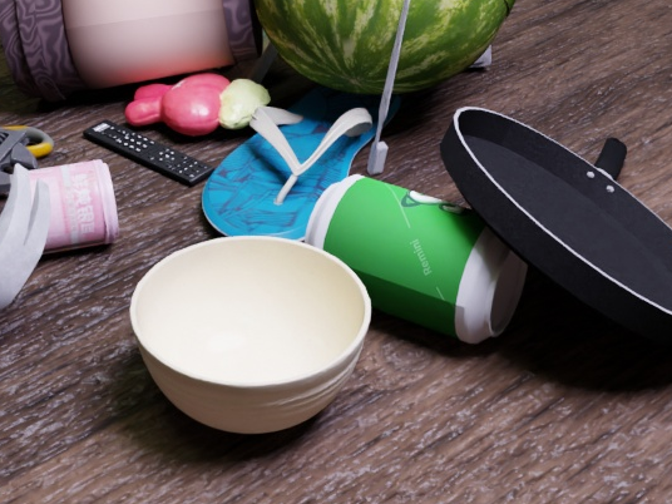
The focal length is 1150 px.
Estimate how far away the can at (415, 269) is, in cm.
80.8
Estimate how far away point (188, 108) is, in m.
1.046
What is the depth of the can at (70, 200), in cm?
90.2
